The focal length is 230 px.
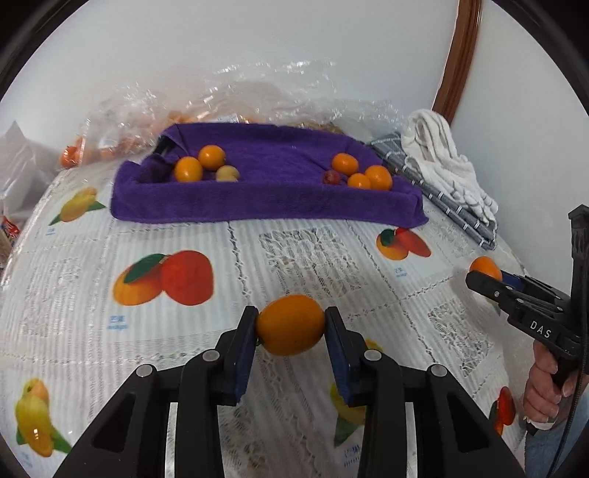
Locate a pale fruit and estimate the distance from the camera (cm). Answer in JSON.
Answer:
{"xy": [227, 173], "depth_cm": 22.2}

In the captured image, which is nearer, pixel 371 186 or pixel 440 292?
pixel 440 292

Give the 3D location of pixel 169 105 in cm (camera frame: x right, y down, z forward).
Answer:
(-20.2, -24.9, 27.5)

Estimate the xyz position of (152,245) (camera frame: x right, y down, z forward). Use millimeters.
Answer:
(-119, -8, 169)

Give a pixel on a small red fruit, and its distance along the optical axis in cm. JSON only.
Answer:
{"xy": [331, 177], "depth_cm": 27.0}

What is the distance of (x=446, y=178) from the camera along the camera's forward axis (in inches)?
12.92

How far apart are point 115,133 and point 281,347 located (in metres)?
0.376

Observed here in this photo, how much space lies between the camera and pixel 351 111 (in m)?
0.353

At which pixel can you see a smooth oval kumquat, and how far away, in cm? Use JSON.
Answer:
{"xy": [291, 324], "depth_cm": 10.4}

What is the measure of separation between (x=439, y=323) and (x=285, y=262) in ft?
0.505

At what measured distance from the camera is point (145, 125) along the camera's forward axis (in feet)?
0.834

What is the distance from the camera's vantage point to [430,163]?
34.5 centimetres

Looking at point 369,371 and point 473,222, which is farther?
point 473,222

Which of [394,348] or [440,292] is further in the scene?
[440,292]

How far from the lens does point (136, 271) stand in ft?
0.485

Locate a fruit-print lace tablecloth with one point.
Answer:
[295,257]

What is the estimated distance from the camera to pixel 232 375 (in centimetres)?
7.0

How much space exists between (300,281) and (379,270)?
8.1 centimetres

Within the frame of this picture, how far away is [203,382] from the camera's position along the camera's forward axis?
2.42 inches

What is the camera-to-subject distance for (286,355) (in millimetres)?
109

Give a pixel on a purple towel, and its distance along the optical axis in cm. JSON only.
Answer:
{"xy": [265, 199], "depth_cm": 20.2}

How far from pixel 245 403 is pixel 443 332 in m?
0.174
